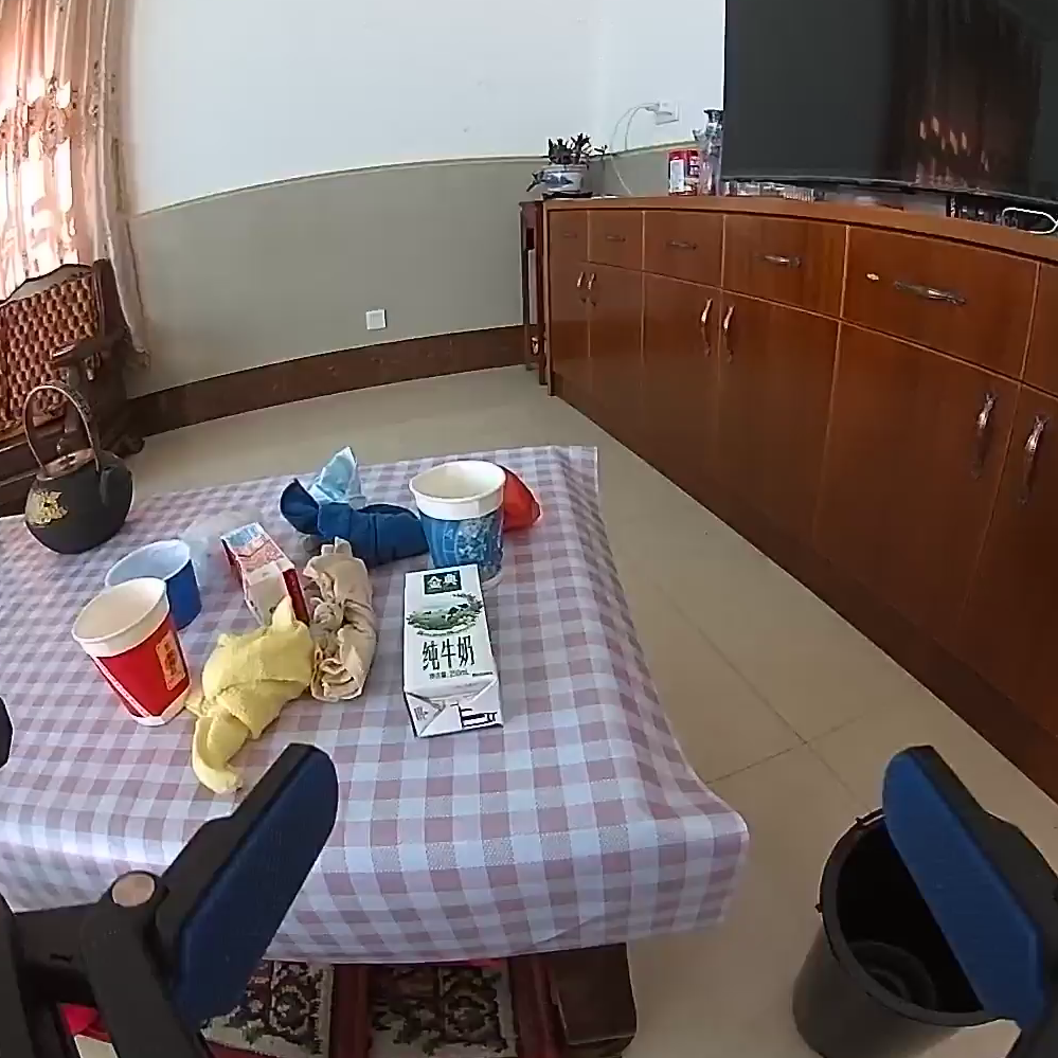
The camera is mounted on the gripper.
Where should a robot be, right or left of the black iron teapot, to push it away from the side edge of the picture it's nearest? Return JSON.
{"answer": "left"}
Working rightmost-first in the camera view, which should be grasped before the other, the blue patterned cup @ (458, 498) or the black iron teapot? Return JSON.
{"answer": "the blue patterned cup"}
